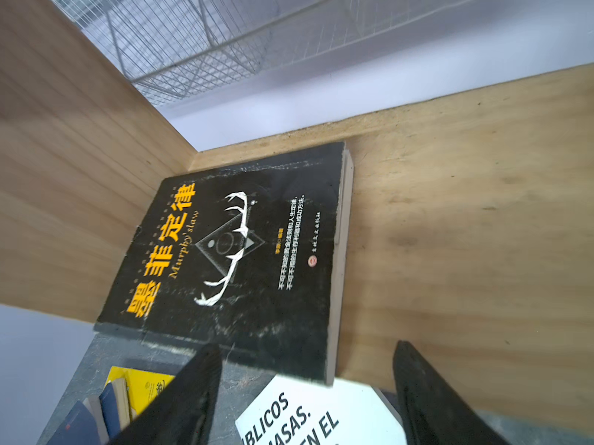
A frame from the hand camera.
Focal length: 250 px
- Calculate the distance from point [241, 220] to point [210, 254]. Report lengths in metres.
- 0.034 metres
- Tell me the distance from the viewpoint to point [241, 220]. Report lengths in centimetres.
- 19.9 centimetres
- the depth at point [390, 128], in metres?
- 0.204 metres
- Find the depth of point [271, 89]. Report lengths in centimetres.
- 42.5 centimetres
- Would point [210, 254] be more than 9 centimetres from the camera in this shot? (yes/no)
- yes
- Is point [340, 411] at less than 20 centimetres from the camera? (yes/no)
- no
